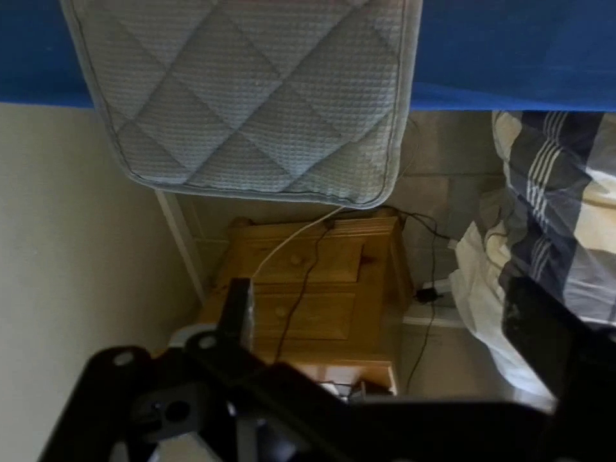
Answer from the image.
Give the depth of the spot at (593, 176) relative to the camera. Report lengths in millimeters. 738
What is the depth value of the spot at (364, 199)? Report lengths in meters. 0.312
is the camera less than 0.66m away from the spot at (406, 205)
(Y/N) N
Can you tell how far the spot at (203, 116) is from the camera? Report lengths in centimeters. 29.6
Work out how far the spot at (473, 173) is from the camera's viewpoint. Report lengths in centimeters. 146.9
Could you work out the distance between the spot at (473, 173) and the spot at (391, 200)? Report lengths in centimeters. 26.8
